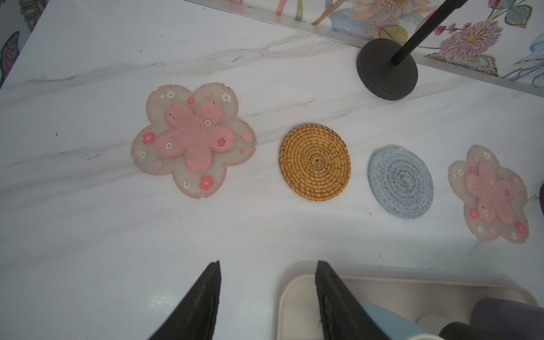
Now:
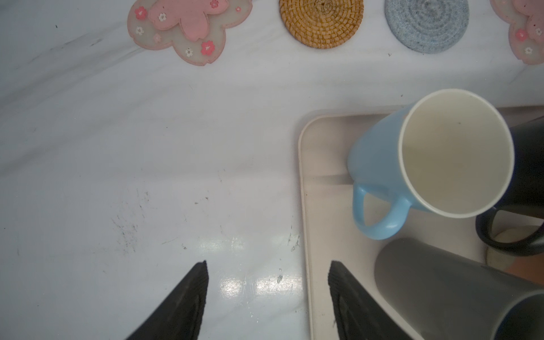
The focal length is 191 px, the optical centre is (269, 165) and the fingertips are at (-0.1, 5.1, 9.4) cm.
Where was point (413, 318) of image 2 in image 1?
out of view
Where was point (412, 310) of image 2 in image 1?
out of view
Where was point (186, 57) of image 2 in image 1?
[183, 188]
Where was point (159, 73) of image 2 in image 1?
[151, 199]
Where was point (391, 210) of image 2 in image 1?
out of view
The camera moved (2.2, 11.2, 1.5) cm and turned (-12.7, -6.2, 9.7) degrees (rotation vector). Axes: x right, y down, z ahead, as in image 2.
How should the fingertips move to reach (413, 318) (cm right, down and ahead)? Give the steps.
In image 1: out of view, so can't triangulate
Depth: about 16.9 cm
Right of the camera: about 12.8 cm
Down from the camera: about 12.7 cm
From the fingertips = (right, down, depth) - fingertips = (12.8, 12.7, 16.9) - (-0.1, 5.1, 9.4) = (12.9, 7.6, 7.5) cm
Would the fingertips close on that exact spot? no
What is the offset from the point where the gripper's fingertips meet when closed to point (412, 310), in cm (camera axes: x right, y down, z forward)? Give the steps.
In image 1: out of view, so can't triangulate
Depth: about 16.8 cm
Right of the camera: about 12.7 cm
Down from the camera: about 11.9 cm
From the fingertips = (right, down, depth) - fingertips = (12.7, 11.9, 16.8) - (-0.1, 5.1, 9.4) = (12.8, 6.8, 7.4) cm
Would the fingertips close on that exact spot? no
